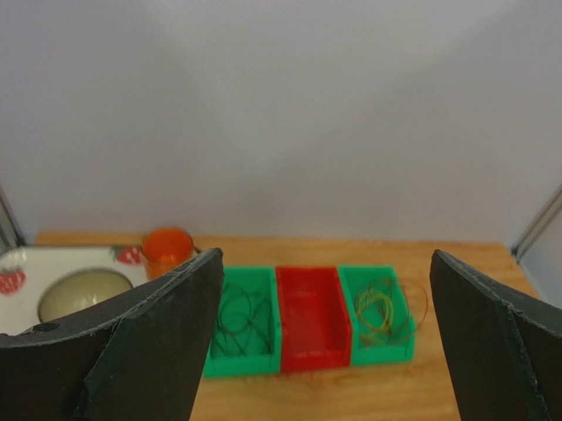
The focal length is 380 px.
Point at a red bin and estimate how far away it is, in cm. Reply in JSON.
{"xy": [312, 316], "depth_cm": 74.1}
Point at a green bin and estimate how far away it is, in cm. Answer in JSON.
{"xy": [380, 311], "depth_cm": 78.2}
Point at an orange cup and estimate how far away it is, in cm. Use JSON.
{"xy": [165, 248], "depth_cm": 72.2}
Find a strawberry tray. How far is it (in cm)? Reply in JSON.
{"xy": [2, 281], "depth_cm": 64.6}
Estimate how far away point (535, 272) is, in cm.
99.8
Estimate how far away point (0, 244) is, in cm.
71.7
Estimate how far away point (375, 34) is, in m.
0.600
